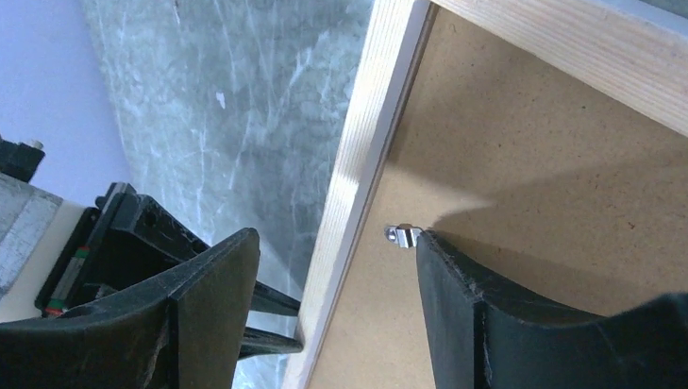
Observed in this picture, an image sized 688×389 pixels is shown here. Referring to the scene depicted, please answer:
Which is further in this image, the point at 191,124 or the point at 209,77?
the point at 191,124

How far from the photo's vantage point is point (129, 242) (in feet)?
0.663

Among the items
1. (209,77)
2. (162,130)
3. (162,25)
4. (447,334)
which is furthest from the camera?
(162,130)

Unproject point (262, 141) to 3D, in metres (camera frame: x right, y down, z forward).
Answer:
(-0.048, -0.032, 0.245)

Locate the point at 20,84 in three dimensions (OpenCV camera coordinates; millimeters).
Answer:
(-367, -125, 466)

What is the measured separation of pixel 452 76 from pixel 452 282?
65mm

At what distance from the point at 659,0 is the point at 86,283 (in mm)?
221

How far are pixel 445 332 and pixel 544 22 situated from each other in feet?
0.256

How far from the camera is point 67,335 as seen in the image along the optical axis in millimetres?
51

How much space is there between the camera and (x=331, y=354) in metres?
0.246

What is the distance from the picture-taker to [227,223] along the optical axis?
33.5 cm

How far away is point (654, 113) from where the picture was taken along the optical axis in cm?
8.1

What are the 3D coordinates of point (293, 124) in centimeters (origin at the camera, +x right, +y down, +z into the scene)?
(-2.6, -3.7, 21.4)

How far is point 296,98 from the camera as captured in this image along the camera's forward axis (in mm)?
205

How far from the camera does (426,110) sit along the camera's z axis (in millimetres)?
137

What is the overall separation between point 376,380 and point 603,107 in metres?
0.176

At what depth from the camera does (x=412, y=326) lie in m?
0.179

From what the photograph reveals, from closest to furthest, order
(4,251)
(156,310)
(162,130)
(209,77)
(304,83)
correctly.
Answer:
(156,310) < (4,251) < (304,83) < (209,77) < (162,130)

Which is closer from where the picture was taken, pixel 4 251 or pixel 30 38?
pixel 4 251

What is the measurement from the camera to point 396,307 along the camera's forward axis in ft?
0.602

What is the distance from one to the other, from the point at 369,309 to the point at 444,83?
11.8 centimetres

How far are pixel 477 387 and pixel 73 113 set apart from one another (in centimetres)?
57.3

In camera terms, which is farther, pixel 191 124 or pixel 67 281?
pixel 191 124
